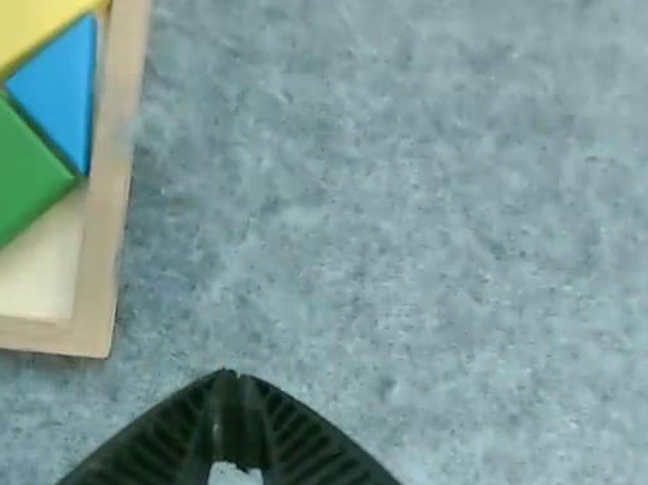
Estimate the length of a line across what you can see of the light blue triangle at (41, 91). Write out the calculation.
True span ~ 2.4 cm
Opposite edges: (6, 90), (92, 94)
Apparent span = sqrt((92 - 6)**2 + (94 - 90)**2) = 86 px
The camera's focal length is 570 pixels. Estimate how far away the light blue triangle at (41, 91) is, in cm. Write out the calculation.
Depth = focal length * true span / apparent span = 570 * 2.4 / 86 = 15.9 cm
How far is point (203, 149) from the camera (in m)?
0.18
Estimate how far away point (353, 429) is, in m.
0.18
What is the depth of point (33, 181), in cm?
16.5
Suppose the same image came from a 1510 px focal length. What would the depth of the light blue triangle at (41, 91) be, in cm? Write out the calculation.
Depth = focal length * true span / apparent span = 1510 * 2.4 / 86 = 42.1 cm
